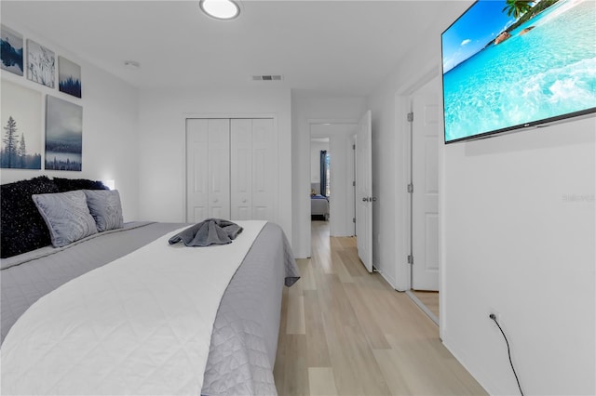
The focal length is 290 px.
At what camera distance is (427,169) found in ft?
10.0

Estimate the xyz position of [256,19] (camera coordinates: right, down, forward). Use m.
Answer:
(-0.32, -1.39, 2.25)

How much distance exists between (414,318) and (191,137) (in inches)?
136

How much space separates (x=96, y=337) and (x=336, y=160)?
19.1 feet

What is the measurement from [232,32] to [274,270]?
201cm

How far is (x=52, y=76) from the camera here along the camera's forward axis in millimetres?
2578

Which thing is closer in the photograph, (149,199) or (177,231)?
(177,231)

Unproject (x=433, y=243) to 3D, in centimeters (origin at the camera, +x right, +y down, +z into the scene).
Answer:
(144, 48, 307)

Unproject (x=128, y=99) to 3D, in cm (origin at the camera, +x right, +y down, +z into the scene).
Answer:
(-217, -126, 370)

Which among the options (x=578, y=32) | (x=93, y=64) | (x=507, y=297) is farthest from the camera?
(x=93, y=64)

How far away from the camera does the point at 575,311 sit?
1.10 m

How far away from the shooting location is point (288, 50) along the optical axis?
2793mm

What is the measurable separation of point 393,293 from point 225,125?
9.84 ft

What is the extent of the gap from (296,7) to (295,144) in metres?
2.30

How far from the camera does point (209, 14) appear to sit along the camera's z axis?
2148mm

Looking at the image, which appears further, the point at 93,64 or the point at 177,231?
the point at 93,64

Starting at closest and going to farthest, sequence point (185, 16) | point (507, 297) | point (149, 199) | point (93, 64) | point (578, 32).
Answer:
point (578, 32) → point (507, 297) → point (185, 16) → point (93, 64) → point (149, 199)

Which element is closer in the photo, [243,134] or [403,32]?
[403,32]

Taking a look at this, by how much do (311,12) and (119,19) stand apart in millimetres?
1488

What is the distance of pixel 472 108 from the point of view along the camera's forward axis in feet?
4.96

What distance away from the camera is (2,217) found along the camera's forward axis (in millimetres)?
1804

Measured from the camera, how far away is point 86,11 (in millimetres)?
2150

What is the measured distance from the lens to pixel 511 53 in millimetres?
1220
